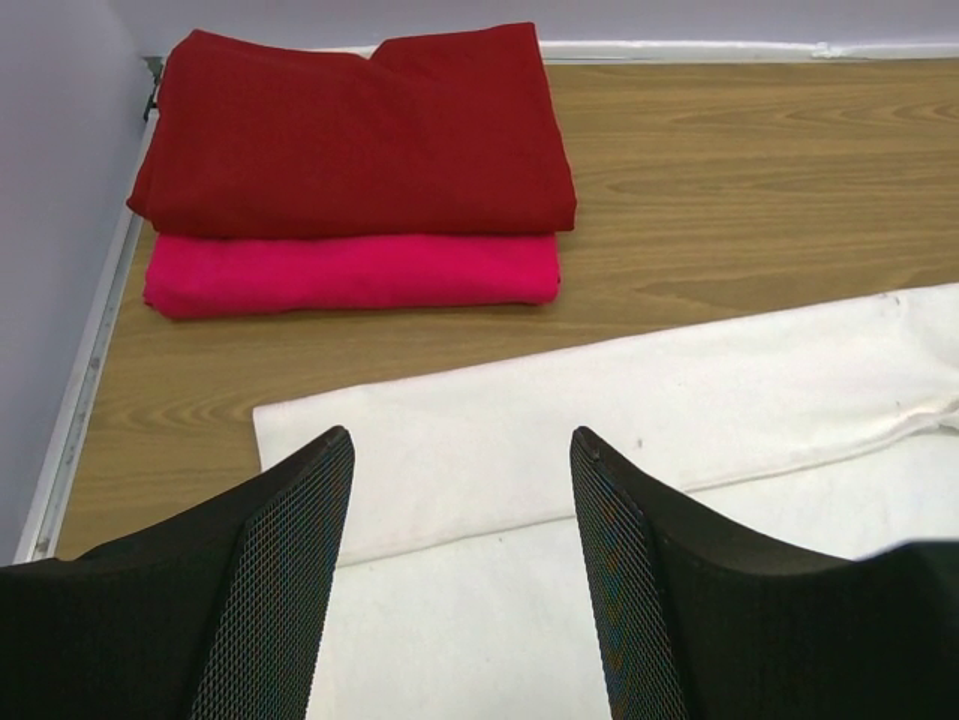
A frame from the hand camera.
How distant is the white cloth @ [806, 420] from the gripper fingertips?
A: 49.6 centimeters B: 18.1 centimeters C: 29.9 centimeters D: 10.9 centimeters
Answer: C: 29.9 centimeters
